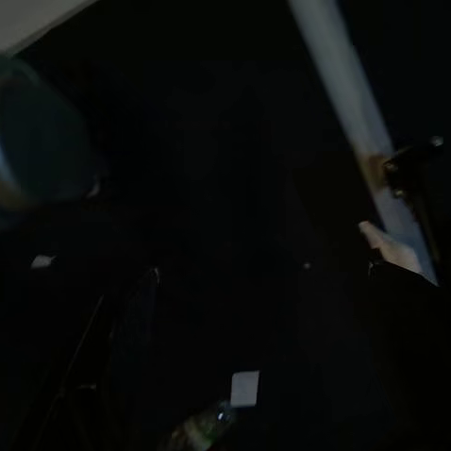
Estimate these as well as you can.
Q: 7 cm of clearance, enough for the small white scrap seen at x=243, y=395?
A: yes
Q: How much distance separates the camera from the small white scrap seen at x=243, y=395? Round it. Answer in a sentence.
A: Looking through the camera, the small white scrap seen at x=243, y=395 is about 22 in away.
